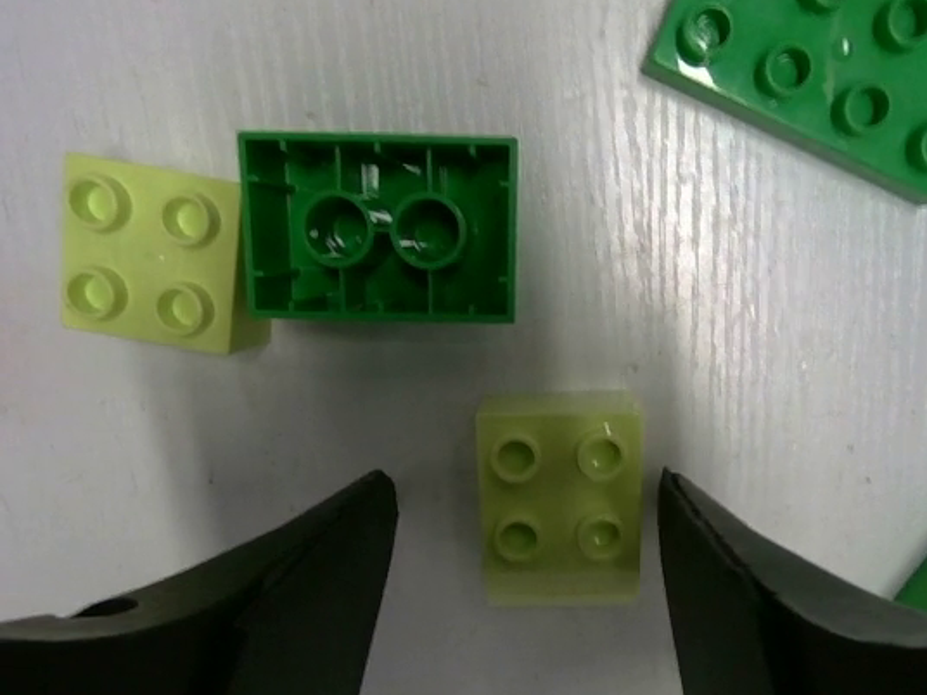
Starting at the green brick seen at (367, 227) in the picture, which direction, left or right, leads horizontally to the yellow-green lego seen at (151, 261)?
left

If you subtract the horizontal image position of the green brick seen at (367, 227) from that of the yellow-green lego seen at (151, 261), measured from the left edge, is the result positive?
no

